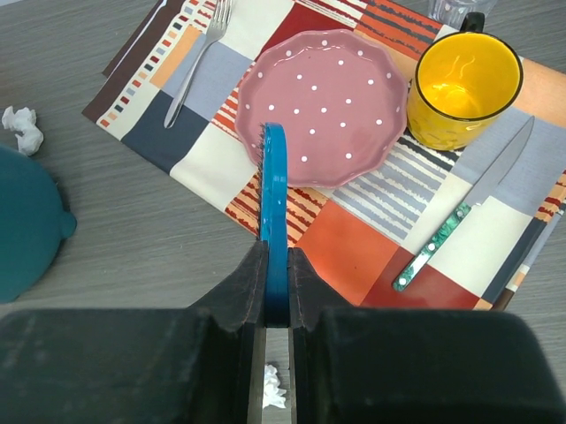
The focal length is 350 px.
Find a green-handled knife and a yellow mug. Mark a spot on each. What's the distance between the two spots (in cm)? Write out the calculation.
Green-handled knife: pixel (446, 230), depth ≈ 35.5 cm
Yellow mug: pixel (464, 88), depth ≈ 37.3 cm
Gap in the image plane ≈ 15.6 cm
Depth gap = 37.3 - 35.5 = 1.8 cm
Total distance = √(gap in the image plane² + depth gap²) = √(15.6² + 1.8²) = 15.7 cm
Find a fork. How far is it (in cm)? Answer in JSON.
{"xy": [196, 62], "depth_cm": 45.6}
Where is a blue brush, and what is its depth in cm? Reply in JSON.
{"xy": [274, 194], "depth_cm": 15.6}
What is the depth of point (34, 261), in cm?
39.6
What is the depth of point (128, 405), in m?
0.029
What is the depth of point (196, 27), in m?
0.470
